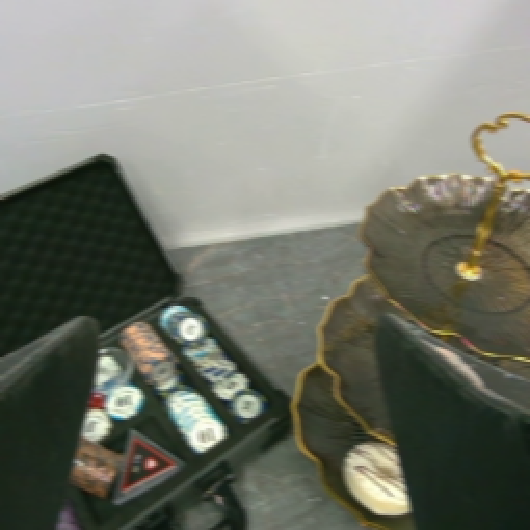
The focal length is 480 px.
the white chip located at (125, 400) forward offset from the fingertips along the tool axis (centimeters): 12.9
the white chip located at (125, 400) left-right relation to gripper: left
